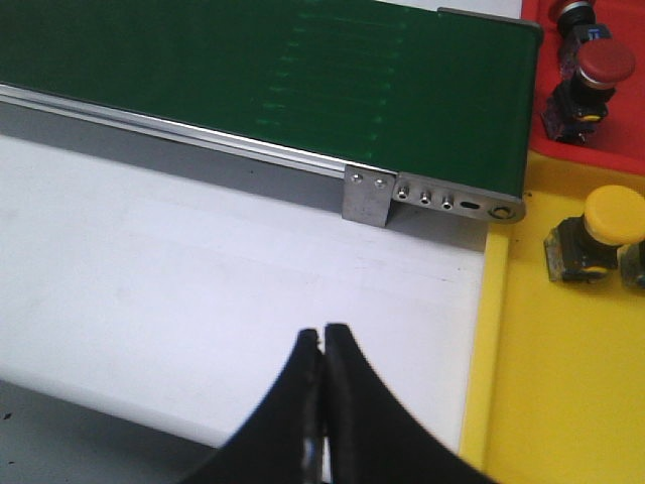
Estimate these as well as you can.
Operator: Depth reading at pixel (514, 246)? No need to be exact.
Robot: 36 cm
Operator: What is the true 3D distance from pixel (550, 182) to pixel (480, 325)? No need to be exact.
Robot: 13 cm
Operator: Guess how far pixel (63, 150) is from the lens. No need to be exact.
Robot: 41 cm
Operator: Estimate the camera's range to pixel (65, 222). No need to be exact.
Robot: 38 cm
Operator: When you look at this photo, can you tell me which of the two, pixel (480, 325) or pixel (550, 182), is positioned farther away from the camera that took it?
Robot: pixel (550, 182)
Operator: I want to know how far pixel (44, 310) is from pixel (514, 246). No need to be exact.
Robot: 33 cm
